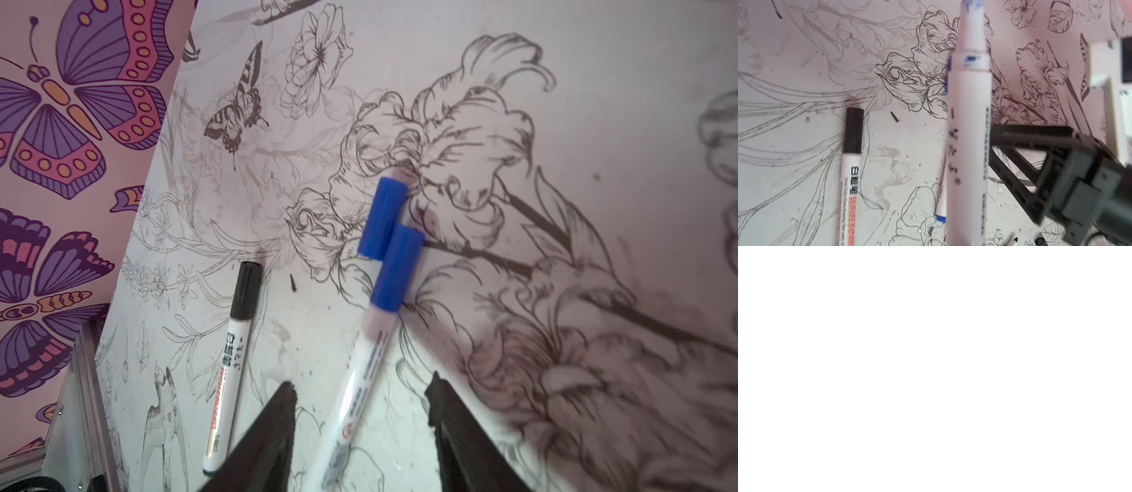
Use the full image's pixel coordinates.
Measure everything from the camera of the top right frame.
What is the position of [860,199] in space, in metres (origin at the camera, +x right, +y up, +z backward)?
(-0.061, -0.061, -0.214)

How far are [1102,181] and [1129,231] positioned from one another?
2.06 inches

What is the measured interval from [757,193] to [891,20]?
164mm

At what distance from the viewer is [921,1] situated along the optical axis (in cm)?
25.0

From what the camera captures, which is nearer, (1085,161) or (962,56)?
(962,56)

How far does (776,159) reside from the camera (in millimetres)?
191

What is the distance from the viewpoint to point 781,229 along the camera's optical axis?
189mm

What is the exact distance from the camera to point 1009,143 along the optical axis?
0.636 ft

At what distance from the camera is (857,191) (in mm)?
202

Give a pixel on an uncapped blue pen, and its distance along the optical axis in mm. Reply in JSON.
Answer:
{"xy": [967, 141], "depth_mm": 75}

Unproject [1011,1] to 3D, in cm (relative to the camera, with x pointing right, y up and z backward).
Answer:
(9.5, 13.7, -30.5)

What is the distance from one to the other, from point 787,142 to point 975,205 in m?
0.167

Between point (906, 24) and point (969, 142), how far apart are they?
192 mm

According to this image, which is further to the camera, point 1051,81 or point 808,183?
point 1051,81

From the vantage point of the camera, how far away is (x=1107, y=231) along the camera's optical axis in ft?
0.580

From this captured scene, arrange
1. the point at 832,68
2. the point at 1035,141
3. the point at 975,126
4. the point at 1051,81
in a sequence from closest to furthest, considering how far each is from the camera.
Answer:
1. the point at 975,126
2. the point at 1035,141
3. the point at 832,68
4. the point at 1051,81

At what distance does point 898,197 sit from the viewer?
22.8cm

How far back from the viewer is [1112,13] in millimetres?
421
